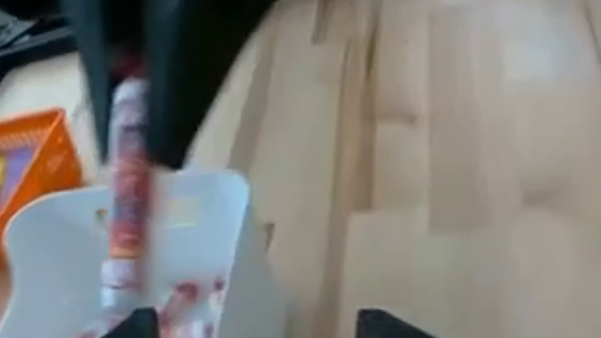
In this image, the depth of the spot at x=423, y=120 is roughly 0.391 m.
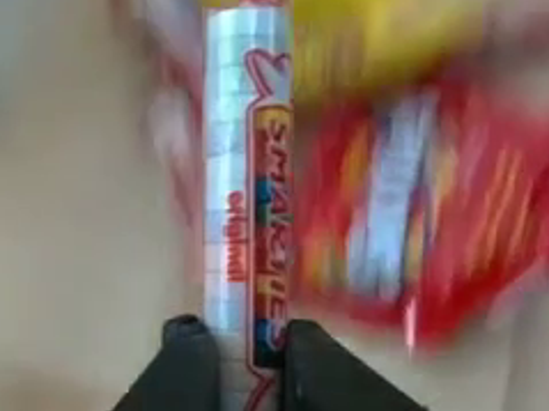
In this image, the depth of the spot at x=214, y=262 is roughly 0.103 m.
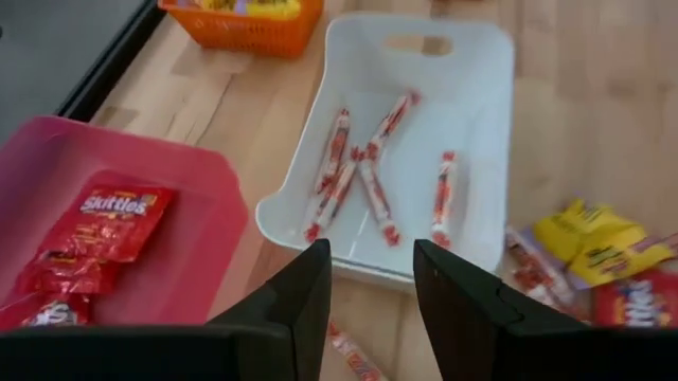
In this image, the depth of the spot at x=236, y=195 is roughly 0.252 m.
